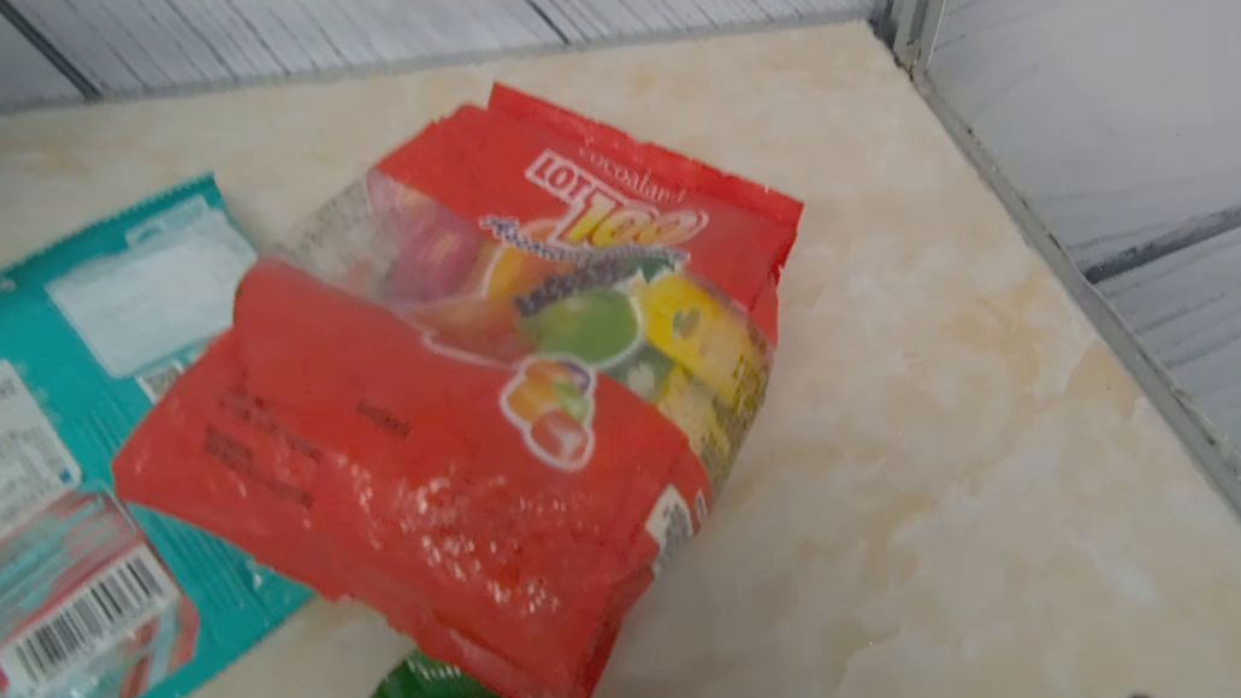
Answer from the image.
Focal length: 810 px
For the red bag seen at [458, 420], the width is 14cm.
